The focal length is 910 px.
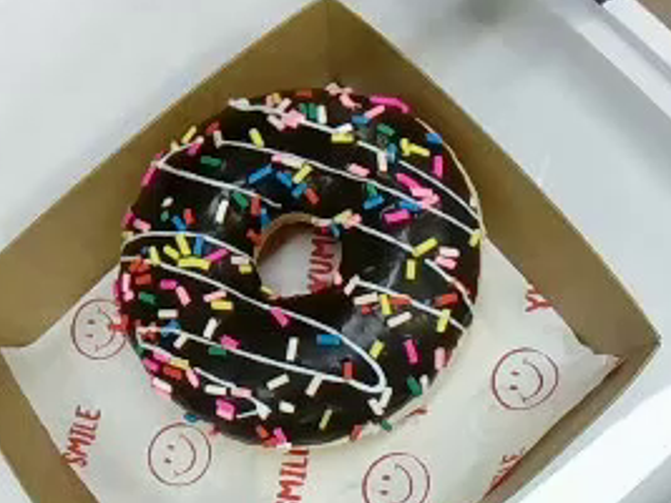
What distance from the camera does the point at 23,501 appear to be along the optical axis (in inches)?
9.76

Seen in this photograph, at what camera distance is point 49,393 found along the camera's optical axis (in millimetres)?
256

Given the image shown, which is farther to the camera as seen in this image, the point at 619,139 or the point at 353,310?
the point at 619,139

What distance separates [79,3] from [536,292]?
180 millimetres

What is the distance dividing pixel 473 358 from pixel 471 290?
3.2 centimetres

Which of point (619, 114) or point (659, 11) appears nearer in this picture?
point (619, 114)

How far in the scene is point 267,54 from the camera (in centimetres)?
24.4

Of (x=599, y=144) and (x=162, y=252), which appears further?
(x=599, y=144)

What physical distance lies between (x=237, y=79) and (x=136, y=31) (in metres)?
0.065

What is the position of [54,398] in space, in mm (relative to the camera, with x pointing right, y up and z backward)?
(-83, -42, -255)

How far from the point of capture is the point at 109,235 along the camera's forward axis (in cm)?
25.2

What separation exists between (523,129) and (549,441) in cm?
9.3

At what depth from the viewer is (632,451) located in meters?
0.224

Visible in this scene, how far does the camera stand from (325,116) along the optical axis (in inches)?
8.91

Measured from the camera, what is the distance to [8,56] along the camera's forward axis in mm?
295

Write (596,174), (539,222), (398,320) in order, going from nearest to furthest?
(398,320), (539,222), (596,174)

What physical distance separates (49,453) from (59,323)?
40 millimetres

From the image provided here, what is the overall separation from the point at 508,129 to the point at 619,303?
65 mm

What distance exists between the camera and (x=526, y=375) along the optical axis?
0.236 metres

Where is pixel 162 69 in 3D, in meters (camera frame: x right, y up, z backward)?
(-0.055, 0.059, -0.284)

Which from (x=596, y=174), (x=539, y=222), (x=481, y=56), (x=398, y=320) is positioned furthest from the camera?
(x=481, y=56)

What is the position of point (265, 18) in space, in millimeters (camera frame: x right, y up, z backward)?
(-22, 74, -284)

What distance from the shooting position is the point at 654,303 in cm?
23.6
